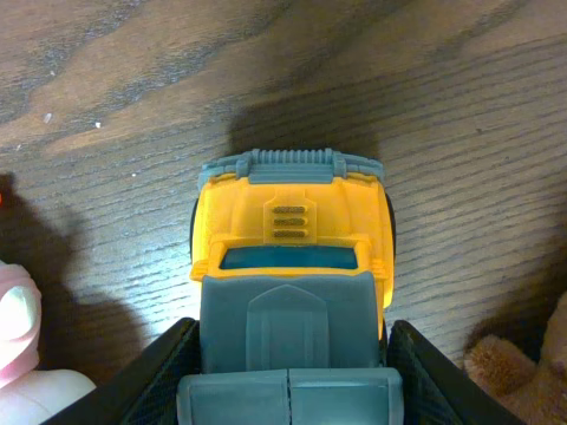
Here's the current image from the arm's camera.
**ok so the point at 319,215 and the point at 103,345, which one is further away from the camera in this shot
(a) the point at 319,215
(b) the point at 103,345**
b

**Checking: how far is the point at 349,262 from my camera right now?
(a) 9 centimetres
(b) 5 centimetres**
a

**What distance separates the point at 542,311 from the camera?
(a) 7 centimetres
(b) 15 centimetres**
b

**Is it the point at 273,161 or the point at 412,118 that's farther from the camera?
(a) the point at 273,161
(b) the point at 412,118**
b

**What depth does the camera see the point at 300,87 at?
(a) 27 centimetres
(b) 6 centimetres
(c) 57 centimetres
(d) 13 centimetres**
d

